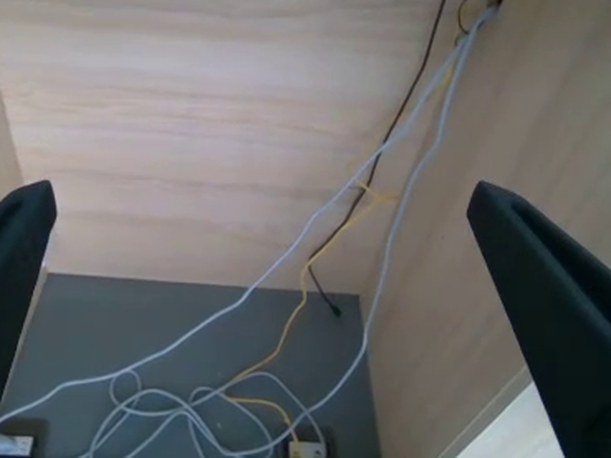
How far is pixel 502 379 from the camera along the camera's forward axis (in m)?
0.749

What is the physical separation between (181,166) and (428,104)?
454 mm

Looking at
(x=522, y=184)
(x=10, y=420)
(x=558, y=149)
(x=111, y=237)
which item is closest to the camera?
(x=558, y=149)

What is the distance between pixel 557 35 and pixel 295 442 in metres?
0.825

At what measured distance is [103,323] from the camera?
1.196 m

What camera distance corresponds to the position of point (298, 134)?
101.9 cm

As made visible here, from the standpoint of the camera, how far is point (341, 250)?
49.17 inches

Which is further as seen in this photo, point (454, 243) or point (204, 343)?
point (204, 343)

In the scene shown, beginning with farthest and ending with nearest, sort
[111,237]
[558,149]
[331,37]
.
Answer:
[111,237], [331,37], [558,149]

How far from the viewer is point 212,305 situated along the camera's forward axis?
4.174 feet

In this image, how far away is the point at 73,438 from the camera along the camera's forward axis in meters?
1.038

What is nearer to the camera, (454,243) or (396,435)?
(454,243)

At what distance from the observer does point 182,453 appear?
1.061 metres

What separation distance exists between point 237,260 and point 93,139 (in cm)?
42.8

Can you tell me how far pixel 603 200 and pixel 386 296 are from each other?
61.8 cm

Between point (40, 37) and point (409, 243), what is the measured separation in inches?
28.83

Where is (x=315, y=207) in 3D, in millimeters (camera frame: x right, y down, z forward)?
(17, -42, 1153)

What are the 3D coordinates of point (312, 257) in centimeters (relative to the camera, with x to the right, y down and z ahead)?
(1.1, 6.4, 125.8)

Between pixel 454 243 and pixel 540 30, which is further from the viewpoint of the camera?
pixel 454 243

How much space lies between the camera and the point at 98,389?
110.2 centimetres

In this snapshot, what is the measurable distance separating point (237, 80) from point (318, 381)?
649 mm

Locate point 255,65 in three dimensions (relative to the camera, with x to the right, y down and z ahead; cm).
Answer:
(-8.2, -26.7, 91.3)

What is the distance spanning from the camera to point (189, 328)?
1.224 metres
